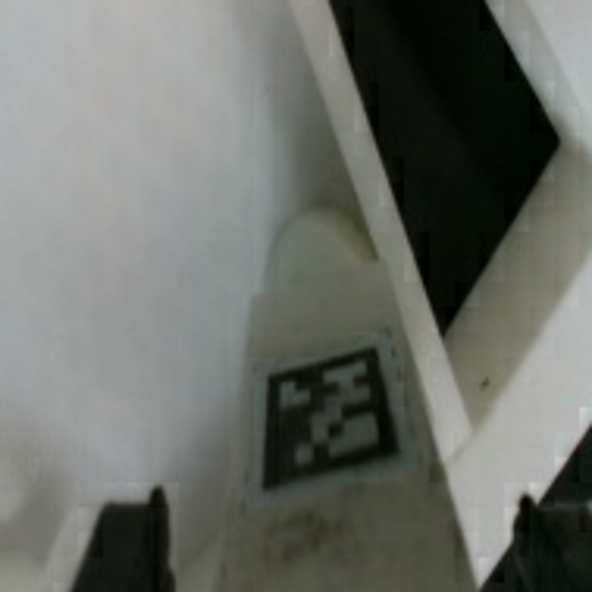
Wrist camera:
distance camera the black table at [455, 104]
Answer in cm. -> The depth is 12.4 centimeters.
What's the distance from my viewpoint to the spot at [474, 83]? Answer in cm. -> 12.3 centimeters from the camera.
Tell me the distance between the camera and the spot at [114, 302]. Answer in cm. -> I'd estimate 13.8 centimeters.
